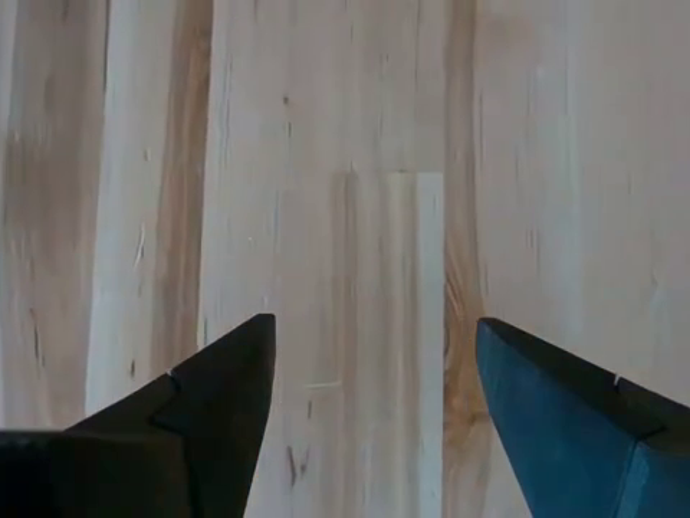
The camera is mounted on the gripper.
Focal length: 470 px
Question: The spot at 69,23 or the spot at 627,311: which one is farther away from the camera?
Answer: spot at 69,23

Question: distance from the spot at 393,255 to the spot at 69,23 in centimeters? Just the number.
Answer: 16.4

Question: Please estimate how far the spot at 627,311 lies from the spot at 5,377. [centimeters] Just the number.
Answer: 22.9

